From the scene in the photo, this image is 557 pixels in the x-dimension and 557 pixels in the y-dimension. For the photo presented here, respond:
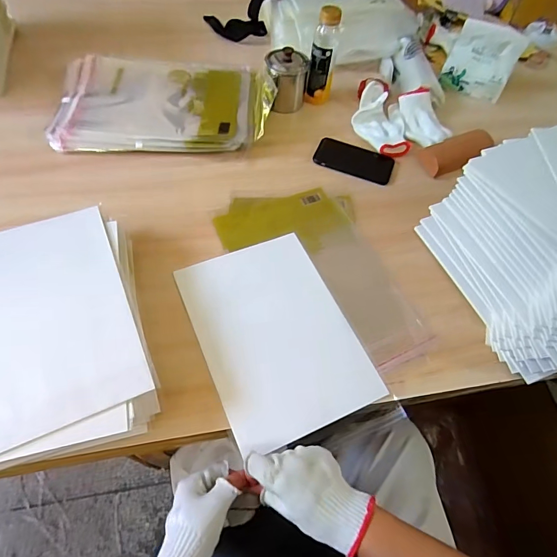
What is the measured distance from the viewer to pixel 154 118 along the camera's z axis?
731 mm

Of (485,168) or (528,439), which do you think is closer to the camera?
(485,168)

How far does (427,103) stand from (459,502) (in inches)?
42.68

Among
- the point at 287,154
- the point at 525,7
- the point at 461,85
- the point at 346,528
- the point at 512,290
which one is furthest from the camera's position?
the point at 525,7

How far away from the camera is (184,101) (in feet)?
2.472

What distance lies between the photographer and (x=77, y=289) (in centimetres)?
49.0

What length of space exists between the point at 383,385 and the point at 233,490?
233mm

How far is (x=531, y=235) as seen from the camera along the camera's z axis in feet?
1.599

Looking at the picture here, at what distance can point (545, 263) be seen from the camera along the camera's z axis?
1.555 ft

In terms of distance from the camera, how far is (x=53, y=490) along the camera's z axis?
1094mm

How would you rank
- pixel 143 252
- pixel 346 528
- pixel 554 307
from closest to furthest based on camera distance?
1. pixel 346 528
2. pixel 554 307
3. pixel 143 252

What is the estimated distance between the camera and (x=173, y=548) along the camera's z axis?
1.228 feet

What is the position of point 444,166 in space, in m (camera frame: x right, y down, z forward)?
(0.307, -0.206, 0.713)

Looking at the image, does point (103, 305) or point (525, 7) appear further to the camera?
point (525, 7)

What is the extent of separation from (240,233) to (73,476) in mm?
960

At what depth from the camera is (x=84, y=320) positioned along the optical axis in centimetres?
47.4

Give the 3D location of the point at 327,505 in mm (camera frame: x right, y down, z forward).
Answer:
(50, 233, 394)

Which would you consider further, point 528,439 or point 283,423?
point 528,439

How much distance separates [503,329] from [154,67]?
0.817m

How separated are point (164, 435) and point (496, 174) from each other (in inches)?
21.43

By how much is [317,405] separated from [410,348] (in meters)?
0.159

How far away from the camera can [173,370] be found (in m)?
0.504

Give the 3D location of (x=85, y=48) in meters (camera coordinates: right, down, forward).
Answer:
(-0.428, -0.510, 0.856)
